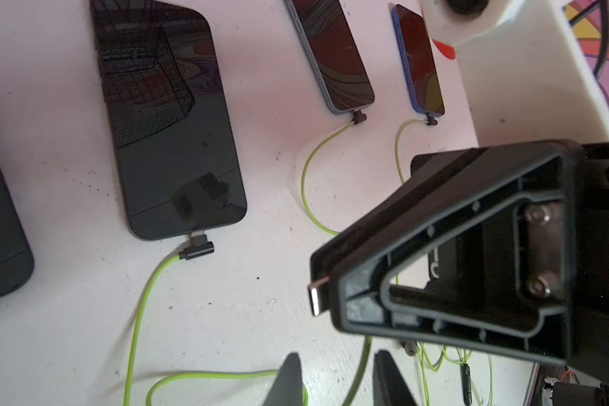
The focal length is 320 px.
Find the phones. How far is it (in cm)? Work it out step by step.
Position in the image: (170, 120)
Opposite edges: (108, 119), (224, 95)
Size in the image = √((224 − 108)² + (119 − 95)²) = 118 px
Real size ≈ 7.4 cm
Depth = focal length × real size / size in the image = 320 × 7.4 / 118 = 20.1 cm
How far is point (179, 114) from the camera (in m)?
0.208
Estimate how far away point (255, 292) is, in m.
0.218
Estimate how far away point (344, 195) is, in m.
0.296
